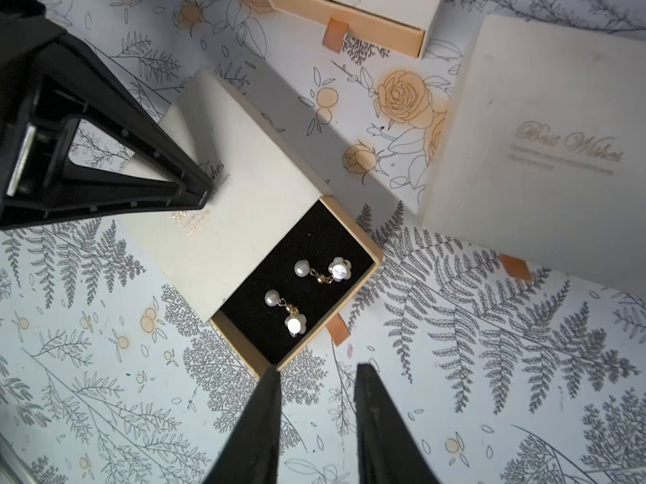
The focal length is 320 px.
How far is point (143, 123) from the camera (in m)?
0.131
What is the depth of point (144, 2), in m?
0.211
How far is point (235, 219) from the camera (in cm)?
16.5
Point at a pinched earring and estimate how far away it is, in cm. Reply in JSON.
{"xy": [296, 323], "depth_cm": 16.9}
